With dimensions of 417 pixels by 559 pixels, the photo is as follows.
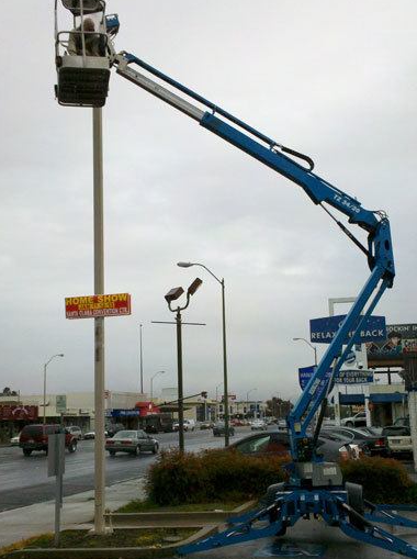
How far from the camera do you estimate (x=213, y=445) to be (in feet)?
143

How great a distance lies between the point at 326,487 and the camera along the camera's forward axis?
30.6ft

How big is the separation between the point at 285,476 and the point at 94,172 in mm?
7475

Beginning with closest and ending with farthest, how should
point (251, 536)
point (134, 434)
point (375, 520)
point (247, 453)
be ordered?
point (251, 536) → point (375, 520) → point (247, 453) → point (134, 434)

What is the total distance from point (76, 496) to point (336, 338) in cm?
1089

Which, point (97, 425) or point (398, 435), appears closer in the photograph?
point (97, 425)

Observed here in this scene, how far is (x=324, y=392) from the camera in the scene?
10209mm

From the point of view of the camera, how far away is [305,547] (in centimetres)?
952

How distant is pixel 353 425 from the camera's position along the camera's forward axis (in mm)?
55650

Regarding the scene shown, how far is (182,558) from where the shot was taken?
29.7ft

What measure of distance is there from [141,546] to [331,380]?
367 cm

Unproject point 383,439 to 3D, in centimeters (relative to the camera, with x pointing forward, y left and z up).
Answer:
(2686, -702, -643)

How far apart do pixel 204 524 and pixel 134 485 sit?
30.2ft

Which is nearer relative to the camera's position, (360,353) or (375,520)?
(375,520)

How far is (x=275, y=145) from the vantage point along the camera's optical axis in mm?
10848

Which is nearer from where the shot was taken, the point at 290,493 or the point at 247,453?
the point at 290,493

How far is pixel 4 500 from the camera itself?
18.0 m

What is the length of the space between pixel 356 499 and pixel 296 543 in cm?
110

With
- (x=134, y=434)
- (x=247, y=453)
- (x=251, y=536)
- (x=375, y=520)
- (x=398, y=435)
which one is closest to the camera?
(x=251, y=536)

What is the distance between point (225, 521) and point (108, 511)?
9.99 ft

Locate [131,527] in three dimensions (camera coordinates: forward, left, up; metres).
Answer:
(11.21, 1.30, -4.16)

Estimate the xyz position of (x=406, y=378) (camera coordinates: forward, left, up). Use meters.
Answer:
(60.87, -17.94, -8.95)

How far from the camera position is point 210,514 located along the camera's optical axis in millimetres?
12130
